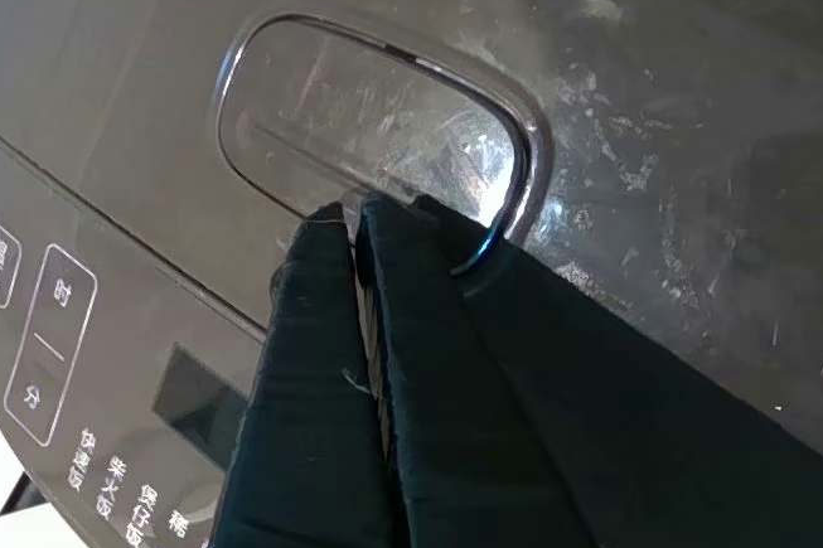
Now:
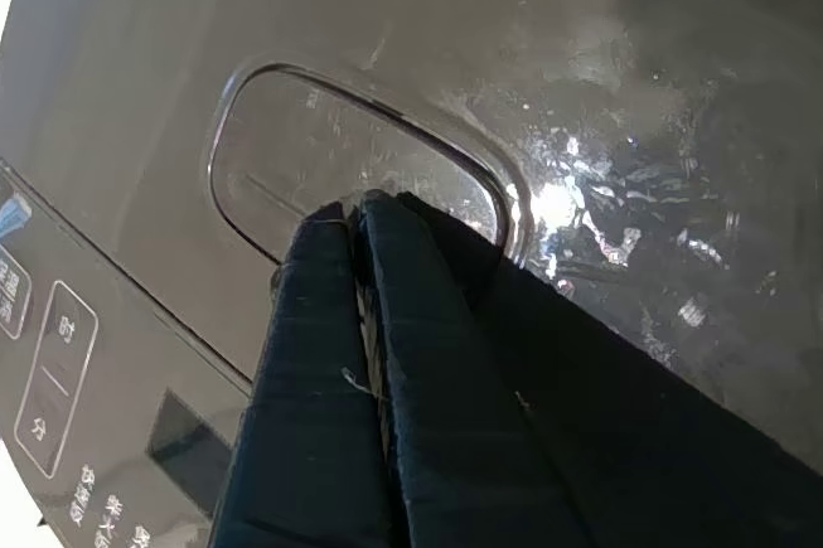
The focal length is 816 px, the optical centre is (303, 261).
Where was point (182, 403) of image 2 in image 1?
[192, 358]
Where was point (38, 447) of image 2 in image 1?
[31, 416]
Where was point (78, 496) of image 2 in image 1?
[77, 462]
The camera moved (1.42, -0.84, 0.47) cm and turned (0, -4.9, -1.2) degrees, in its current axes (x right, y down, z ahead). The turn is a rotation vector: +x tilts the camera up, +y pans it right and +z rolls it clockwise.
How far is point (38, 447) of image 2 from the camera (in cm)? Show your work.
In image 1: (31, 416)
Lens distortion: small
With the camera's turn undone = (31, 416) rotated by (0, 4.9, 1.2) degrees = (103, 407)
Shift in x = 103 − 38 = 65 px
Pixels from centre = 103 − 303 = -200 px
Depth = (focal length × move right − pixels from centre × move ahead) ÷ shift = (816 × 1.42 − (-200) × 0.47) ÷ 65 = (1158.72 − (-94)) ÷ 65 = 1252.72 ÷ 65 = 19.3 cm
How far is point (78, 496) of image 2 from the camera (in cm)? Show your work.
In image 1: (77, 462)
Lens distortion: small
With the camera's turn undone = (77, 462) rotated by (0, 4.9, 1.2) degrees = (147, 454)
Shift in x = 147 − 78 = 69 px
Pixels from centre = 147 − 303 = -156 px
Depth = (focal length × move right − pixels from centre × move ahead) ÷ shift = (816 × 1.42 − (-156) × 0.47) ÷ 69 = (1158.72 − (-73.32)) ÷ 69 = 1232.04 ÷ 69 = 17.9 cm
